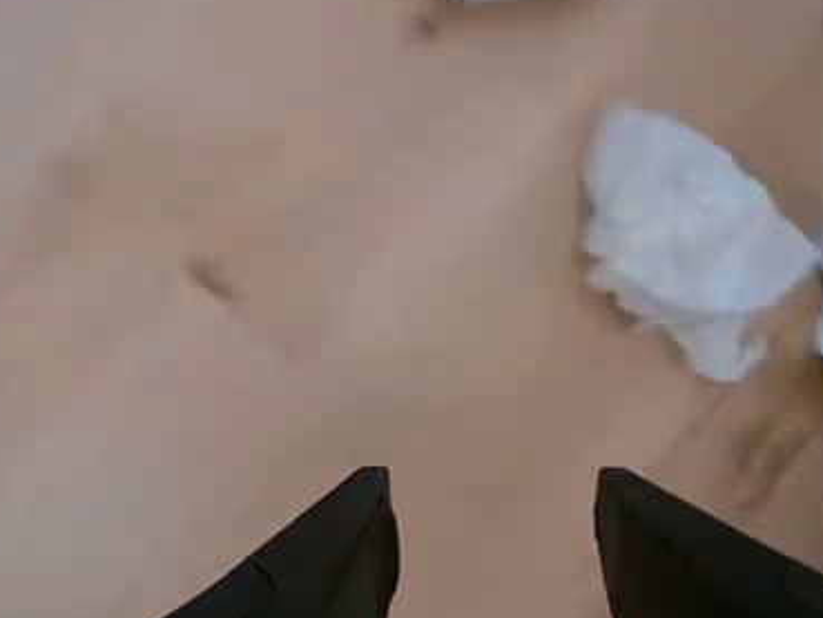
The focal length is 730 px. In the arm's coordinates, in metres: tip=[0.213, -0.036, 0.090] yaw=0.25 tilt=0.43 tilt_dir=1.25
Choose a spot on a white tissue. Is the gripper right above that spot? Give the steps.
White tissue: at (685, 235)
Spot straight below the gripper: (387, 446)
Offset right in the image ≈ 0.079 m
Offset up in the image ≈ 0.059 m
Image right, in the arm's axes = (cos(yaw), sin(yaw)) = (cos(0.25), sin(0.25)) = (0.969, 0.247)
Image up, in the arm's axes = (-sin(yaw), cos(yaw)) = (-0.247, 0.969)
Move = offset right × image right + offset up × image up = 0.079 × (0.969, 0.247) + 0.059 × (-0.247, 0.969) = (0.062, 0.077) m
New position = tip + move = (0.213, -0.036) + (0.062, 0.077) = (0.275, 0.041) m
Length of the move = √(0.062² + 0.077²) = 0.099 m
Lined up (within 0.02 m)? 0.099 ≥ 0.02, so no
